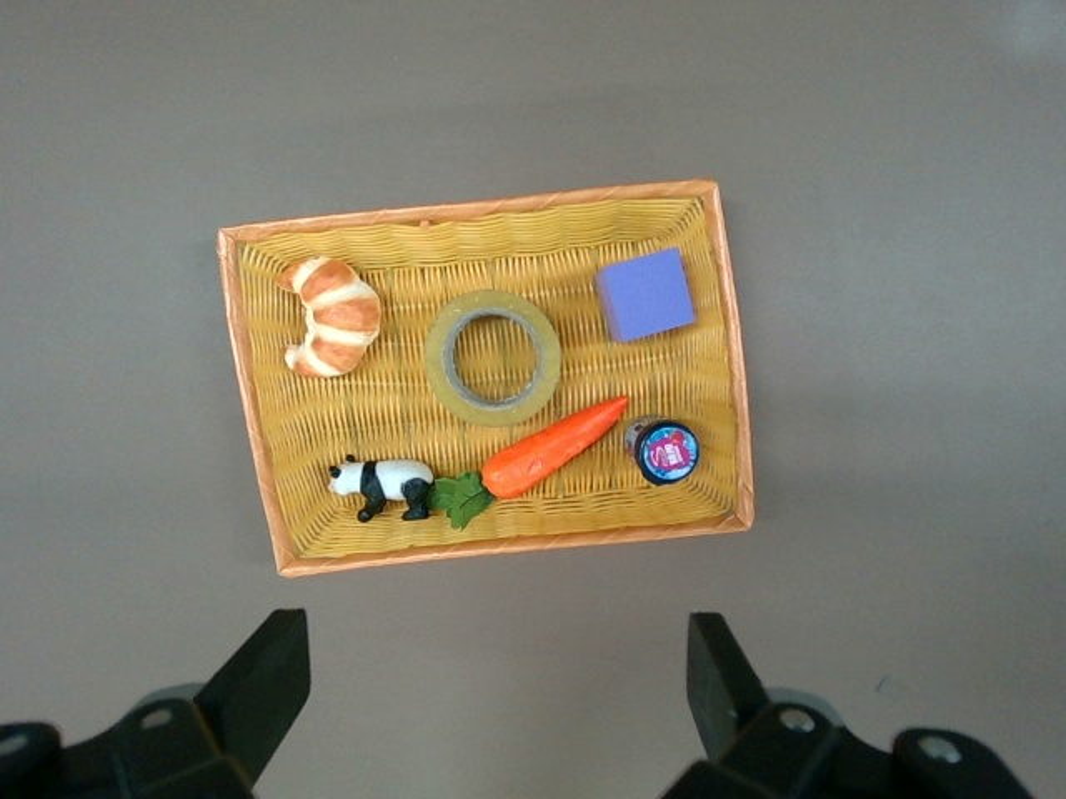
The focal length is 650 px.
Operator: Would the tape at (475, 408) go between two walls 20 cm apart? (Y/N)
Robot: Y
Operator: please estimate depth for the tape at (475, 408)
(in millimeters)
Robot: 528 mm
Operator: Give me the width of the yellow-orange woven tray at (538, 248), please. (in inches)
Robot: 10.9 in
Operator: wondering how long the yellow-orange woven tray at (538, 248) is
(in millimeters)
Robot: 396 mm
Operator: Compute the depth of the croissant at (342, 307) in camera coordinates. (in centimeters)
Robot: 51.6 cm
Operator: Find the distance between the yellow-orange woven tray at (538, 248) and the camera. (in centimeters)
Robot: 55.5 cm
